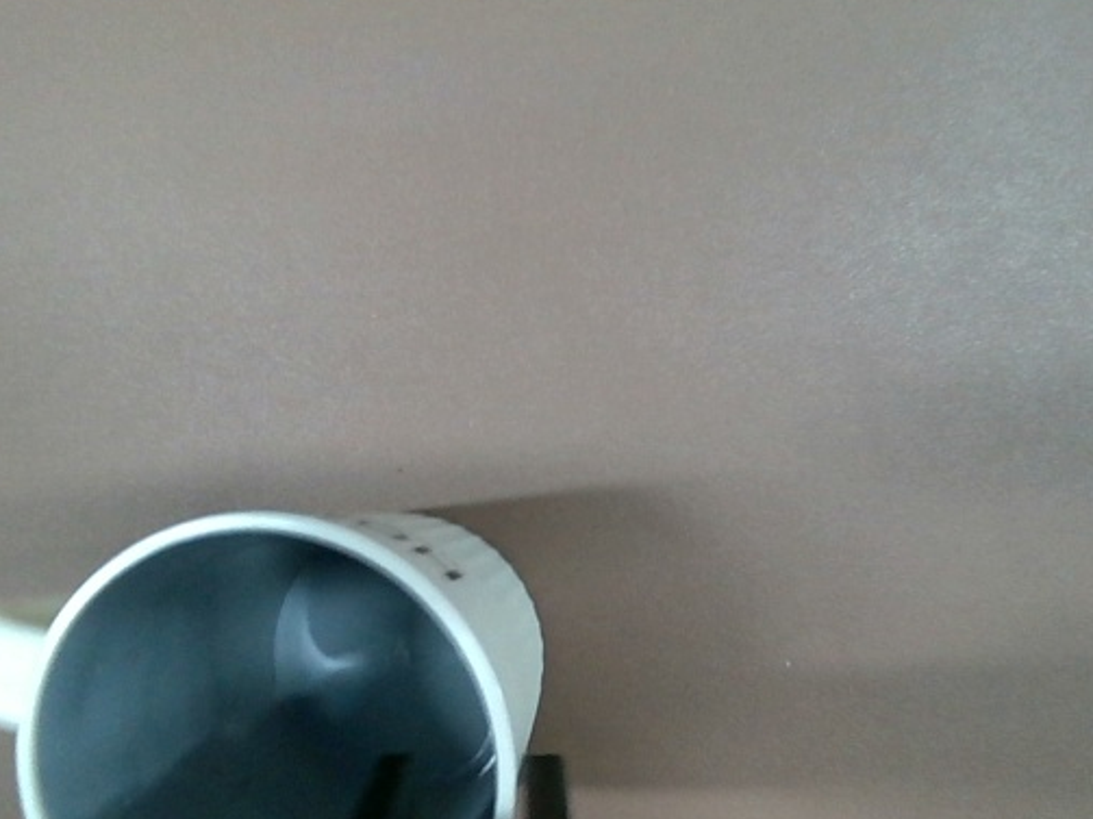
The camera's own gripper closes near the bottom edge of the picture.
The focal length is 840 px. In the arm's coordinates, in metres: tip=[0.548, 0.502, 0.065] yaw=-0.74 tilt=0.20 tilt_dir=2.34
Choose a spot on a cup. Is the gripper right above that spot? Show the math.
Cup: at (261, 704)
Spot straight below the gripper: (525, 697)
Offset right in the image: about -0.059 m
Offset up in the image: about 0.006 m
Image right, in the arm's axes = (cos(yaw), sin(yaw)) = (cos(-0.74), sin(-0.74)) = (0.738, -0.674)
Image up, in the arm's axes = (-sin(yaw), cos(yaw)) = (0.674, 0.738)
Move = offset right * image right + offset up * image up = -0.059 * (0.738, -0.674) + 0.006 * (0.674, 0.738) = (-0.039, 0.044) m
New position = tip + move = (0.548, 0.502) + (-0.039, 0.044) = (0.509, 0.546) m
Distance to move = sqrt((-0.039)^2 + 0.044^2) = 0.059 m
Lined up (within 0.02 m)? 0.059 >= 0.02, so no
